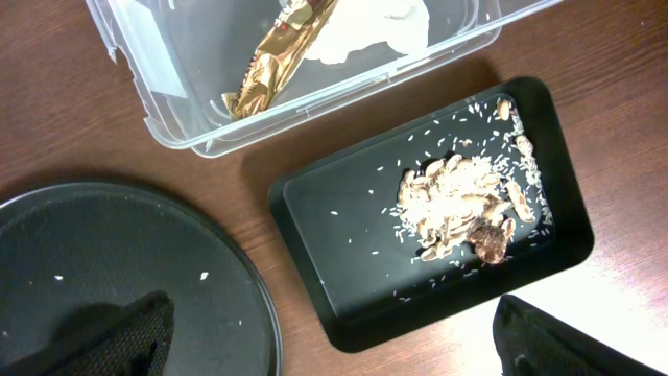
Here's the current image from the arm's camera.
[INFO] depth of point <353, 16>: 297mm.
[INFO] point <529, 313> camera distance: 79mm.
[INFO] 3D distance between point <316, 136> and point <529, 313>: 278mm.
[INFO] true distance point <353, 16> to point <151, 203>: 264mm.
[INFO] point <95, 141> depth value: 337mm.
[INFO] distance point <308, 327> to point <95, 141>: 290mm.
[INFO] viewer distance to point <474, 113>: 335mm.
